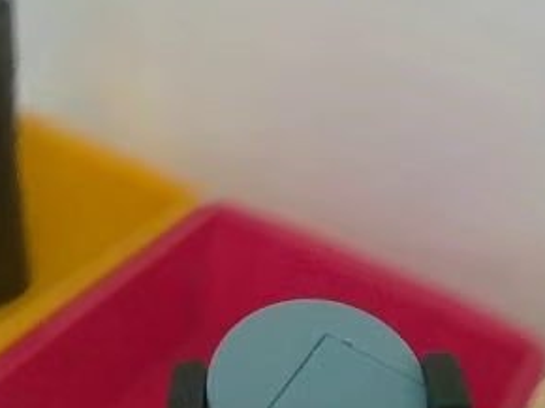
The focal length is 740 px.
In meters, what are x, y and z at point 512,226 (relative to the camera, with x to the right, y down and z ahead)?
(0.114, 0.011, 0.349)

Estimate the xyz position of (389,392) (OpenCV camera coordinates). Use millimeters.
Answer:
(25, 40, 156)

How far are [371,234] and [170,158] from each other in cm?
12.5

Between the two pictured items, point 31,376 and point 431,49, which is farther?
point 431,49

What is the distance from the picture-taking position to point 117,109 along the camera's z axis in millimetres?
435

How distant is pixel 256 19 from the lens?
0.379 m

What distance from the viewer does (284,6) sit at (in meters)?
0.371

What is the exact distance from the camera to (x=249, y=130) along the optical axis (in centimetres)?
39.8

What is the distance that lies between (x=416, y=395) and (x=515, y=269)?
0.216 metres

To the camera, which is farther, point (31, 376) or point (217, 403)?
point (31, 376)

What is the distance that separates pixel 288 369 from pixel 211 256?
0.170 meters

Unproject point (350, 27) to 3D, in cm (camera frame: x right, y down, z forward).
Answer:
(3.8, -8.6, 35.9)

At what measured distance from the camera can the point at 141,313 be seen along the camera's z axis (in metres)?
0.293

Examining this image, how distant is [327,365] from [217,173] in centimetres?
26.5

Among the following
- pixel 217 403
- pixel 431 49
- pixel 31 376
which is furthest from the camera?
pixel 431 49

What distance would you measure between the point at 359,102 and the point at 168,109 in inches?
4.47

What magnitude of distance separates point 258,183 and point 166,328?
0.118 m

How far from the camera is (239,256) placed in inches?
12.91

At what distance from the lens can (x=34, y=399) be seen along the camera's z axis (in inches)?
10.07

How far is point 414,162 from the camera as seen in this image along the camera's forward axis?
1.193 ft

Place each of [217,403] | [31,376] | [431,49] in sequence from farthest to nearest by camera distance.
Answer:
[431,49], [31,376], [217,403]

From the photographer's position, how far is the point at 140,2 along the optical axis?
407 mm
